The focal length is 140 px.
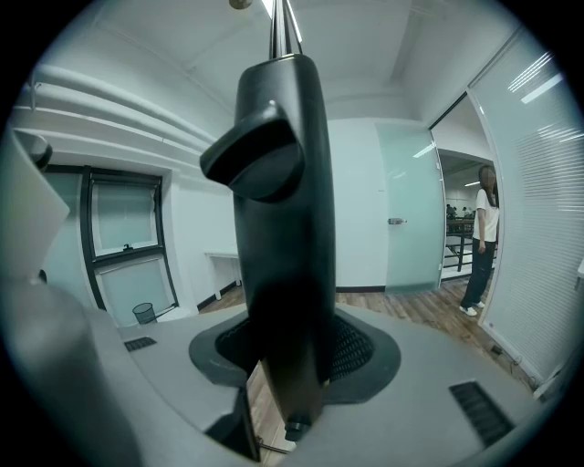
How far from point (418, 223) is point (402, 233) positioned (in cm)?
24.9

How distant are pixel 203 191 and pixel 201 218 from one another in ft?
1.255

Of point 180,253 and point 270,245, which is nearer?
point 270,245

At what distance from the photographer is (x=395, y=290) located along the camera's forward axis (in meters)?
1.574

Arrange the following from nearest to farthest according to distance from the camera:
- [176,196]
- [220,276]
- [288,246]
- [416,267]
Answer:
1. [288,246]
2. [176,196]
3. [416,267]
4. [220,276]

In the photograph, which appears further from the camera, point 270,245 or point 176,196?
point 176,196

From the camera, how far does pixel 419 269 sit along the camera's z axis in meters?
1.443

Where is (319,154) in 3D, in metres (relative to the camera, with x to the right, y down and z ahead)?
(0.013, -0.038, 0.060)

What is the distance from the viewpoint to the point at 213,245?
1.872 meters

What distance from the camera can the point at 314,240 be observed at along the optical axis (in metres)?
0.061

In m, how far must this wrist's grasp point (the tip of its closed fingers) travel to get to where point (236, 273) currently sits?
2.495

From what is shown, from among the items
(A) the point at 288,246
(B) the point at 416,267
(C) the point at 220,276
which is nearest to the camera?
(A) the point at 288,246

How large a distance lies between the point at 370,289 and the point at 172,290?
2697 millimetres

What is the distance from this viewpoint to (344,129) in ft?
5.070

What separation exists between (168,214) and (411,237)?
116.25 inches

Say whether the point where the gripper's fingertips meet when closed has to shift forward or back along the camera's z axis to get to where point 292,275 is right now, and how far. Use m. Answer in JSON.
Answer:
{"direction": "back", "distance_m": 0.045}

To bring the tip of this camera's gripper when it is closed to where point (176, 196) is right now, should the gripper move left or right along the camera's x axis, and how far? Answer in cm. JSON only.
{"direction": "left", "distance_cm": 132.8}

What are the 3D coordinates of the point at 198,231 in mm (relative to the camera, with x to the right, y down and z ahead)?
(-1271, -32, 1630)

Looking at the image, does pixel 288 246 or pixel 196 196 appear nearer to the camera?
pixel 288 246

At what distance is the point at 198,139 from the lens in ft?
3.853

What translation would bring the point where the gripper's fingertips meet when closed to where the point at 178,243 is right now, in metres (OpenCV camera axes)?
(-1.308, 0.066, 1.198)

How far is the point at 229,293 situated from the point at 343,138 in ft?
9.466

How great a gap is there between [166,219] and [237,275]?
1.457 metres

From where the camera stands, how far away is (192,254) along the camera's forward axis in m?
1.523

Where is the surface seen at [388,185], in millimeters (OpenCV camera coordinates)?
(1183, -601, 1474)

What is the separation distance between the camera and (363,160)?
1528 mm

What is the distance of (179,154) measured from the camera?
1245 mm
